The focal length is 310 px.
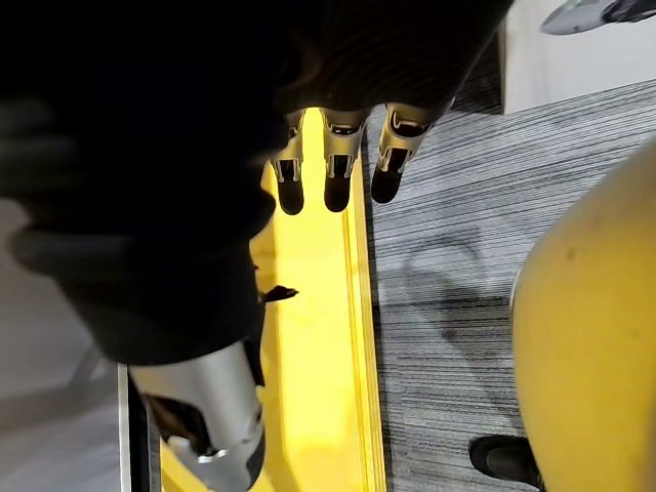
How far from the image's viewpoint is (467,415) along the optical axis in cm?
47.4

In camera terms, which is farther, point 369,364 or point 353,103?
point 369,364

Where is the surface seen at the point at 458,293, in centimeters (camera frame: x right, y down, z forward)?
(22.0, 5.7, 48.8)

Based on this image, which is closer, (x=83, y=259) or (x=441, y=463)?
(x=83, y=259)

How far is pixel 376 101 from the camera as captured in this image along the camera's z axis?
0.246 feet

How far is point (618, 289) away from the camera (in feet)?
0.241

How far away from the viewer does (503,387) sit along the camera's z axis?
45.4 cm

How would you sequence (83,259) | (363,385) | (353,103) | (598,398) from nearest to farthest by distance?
(83,259), (353,103), (598,398), (363,385)

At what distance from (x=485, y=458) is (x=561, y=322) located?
470 millimetres

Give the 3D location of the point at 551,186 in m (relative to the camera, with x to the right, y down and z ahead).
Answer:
(0.330, -0.102, 0.437)

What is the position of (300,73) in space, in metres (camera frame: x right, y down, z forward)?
(-0.004, -0.037, 0.061)

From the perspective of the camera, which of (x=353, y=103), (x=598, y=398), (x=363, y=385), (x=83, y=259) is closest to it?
(x=83, y=259)

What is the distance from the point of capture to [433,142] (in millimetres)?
506

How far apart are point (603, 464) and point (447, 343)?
0.412 metres

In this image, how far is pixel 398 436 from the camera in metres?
0.522

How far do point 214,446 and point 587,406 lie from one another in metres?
0.124

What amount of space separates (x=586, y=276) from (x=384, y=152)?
0.081 metres

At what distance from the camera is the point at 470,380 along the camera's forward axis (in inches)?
18.66

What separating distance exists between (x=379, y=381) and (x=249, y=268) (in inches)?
20.96

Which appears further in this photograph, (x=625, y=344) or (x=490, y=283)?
(x=490, y=283)

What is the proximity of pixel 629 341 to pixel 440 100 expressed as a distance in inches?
3.70

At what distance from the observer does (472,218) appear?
0.482 metres

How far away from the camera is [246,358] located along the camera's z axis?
0.252 feet
